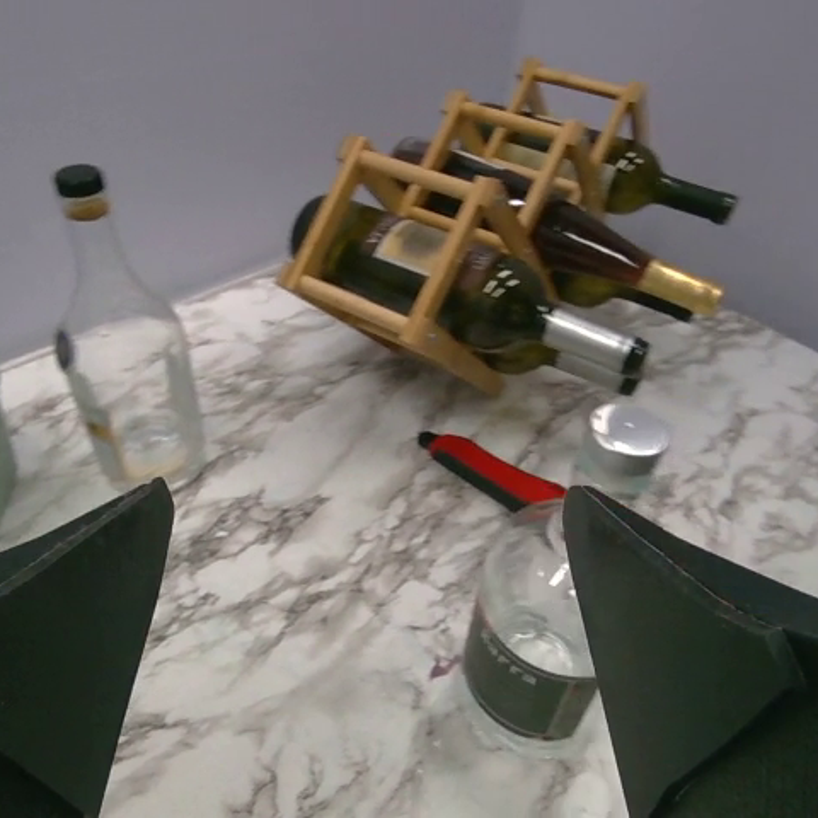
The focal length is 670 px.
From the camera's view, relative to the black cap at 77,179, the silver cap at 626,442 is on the right.
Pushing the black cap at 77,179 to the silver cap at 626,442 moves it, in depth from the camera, closer
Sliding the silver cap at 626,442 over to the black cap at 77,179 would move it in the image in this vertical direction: up.
